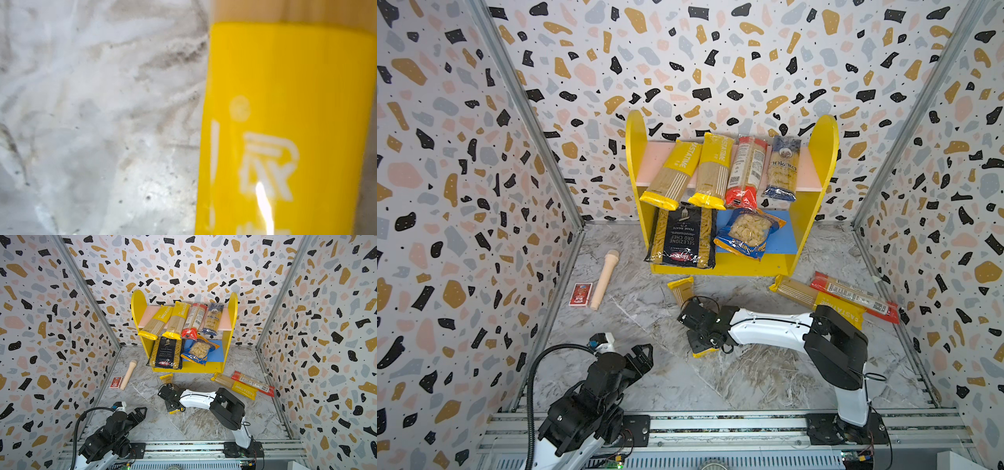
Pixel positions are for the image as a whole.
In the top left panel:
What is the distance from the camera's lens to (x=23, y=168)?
0.143 meters

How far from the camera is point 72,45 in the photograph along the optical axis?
0.426 feet

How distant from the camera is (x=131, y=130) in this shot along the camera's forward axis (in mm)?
126

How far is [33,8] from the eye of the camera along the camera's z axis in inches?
5.24

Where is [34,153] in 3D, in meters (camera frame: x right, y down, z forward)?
(-0.058, 0.013, 0.140)

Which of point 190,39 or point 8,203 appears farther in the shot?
point 8,203

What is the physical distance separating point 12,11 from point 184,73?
7.2 centimetres

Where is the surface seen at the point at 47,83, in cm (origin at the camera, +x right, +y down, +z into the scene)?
(-5.2, -1.3, 13.5)

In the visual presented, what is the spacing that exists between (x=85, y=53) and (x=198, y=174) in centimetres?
6.1

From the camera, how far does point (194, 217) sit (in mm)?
121

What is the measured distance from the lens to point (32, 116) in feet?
0.456

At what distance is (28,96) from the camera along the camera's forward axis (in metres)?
0.138

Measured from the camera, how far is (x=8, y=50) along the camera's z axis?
0.139 m

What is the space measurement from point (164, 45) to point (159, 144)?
1.39 inches

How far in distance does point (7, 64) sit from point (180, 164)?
0.257ft

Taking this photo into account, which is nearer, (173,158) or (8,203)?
(173,158)

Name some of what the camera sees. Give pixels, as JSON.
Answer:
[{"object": "long yellow PASTATIME pack", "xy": [288, 137]}]
